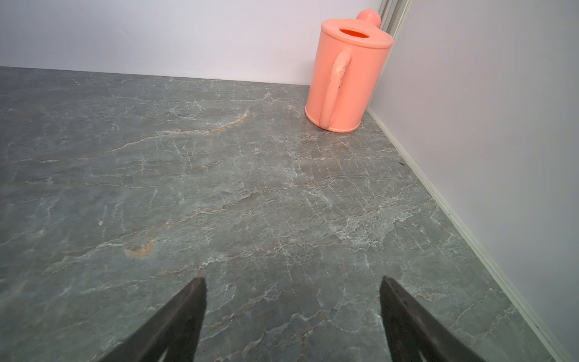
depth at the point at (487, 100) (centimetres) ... 22.9
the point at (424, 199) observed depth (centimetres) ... 24.3
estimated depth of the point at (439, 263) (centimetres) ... 18.9
